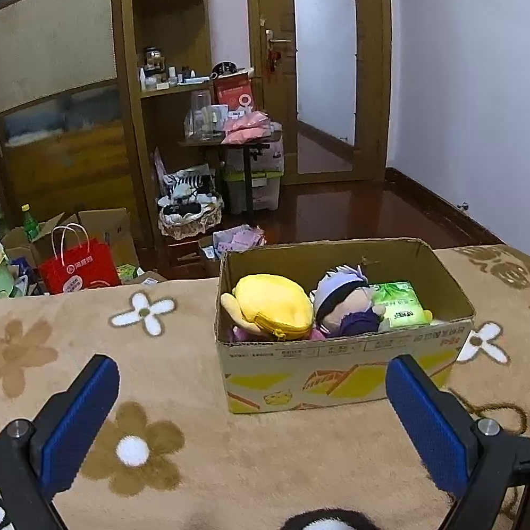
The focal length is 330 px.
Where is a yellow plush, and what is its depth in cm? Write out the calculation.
Pixel: (267, 304)
Edge pixels: (221, 296), (312, 314)
Span in the image = sqrt((312 - 221)**2 + (314 - 296)**2) = 93 px
Real span ~ 9.2 cm
Depth = focal length * real span / span in the image = 330 * 9.2 / 93 = 32.6 cm
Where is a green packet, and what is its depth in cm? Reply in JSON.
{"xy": [397, 297], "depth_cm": 31.5}
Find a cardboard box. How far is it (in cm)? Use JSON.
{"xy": [267, 377], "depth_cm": 27.3}
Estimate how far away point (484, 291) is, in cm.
42.1
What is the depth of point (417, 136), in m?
1.748
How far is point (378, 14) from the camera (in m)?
1.511
